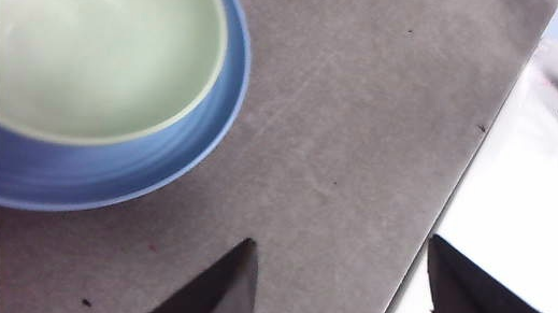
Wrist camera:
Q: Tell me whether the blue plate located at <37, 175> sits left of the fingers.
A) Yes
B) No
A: A)
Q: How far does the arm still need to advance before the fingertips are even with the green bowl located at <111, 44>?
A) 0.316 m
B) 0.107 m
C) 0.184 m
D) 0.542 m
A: C)
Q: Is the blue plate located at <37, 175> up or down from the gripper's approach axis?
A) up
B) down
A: B)
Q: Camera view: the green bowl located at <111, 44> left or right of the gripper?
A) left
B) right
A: A)
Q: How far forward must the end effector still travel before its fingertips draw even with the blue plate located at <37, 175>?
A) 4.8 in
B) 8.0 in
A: A)
